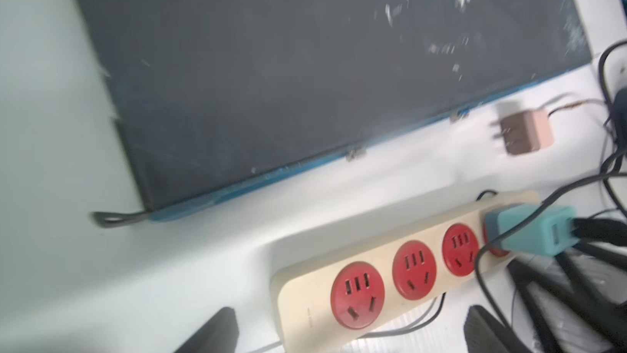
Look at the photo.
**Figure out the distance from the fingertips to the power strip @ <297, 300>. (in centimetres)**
6.4 centimetres

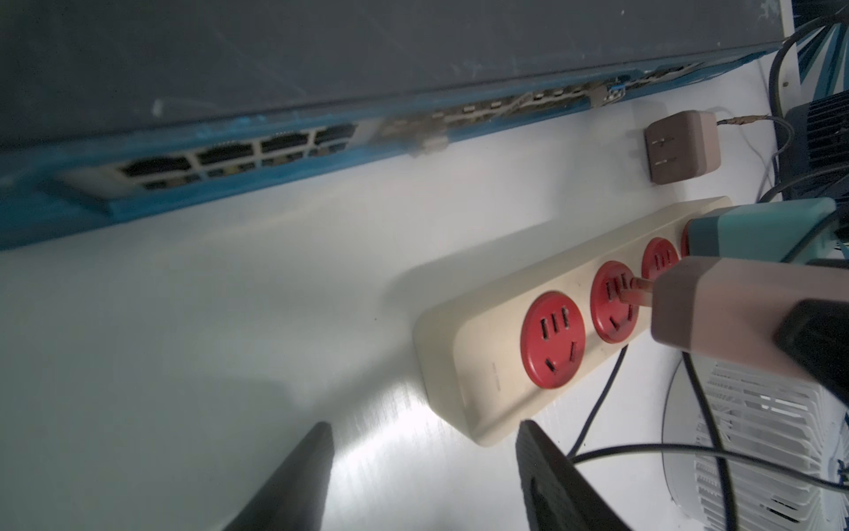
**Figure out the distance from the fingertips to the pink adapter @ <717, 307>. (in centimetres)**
10.5 centimetres

